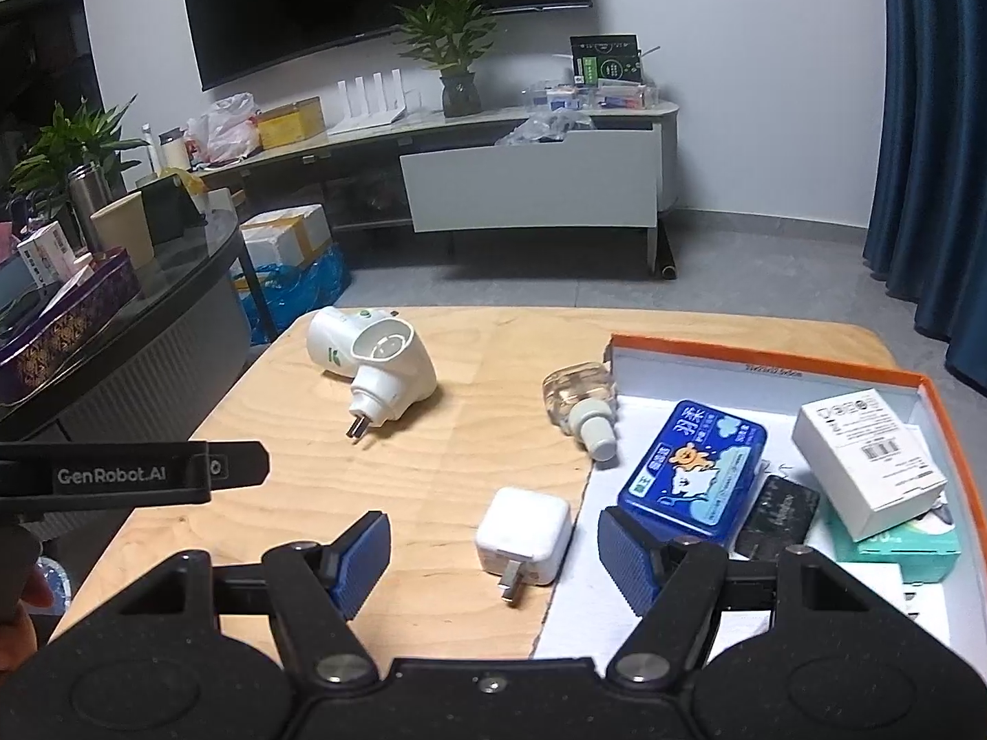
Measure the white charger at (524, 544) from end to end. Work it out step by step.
True span ≈ 4.3 cm
Opposite edges: (476, 530), (564, 556)
Apparent span = sqrt((564 - 476)^2 + (556 - 530)^2) = 92 px
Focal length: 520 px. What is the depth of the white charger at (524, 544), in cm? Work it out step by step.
Depth = focal length * true span / apparent span = 520 * 4.3 / 92 = 24.3 cm
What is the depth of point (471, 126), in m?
1.100
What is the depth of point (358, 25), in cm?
118.1
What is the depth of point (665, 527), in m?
0.222
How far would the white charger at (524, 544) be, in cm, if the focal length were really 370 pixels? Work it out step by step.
Depth = focal length * true span / apparent span = 370 * 4.3 / 92 = 17.3 cm
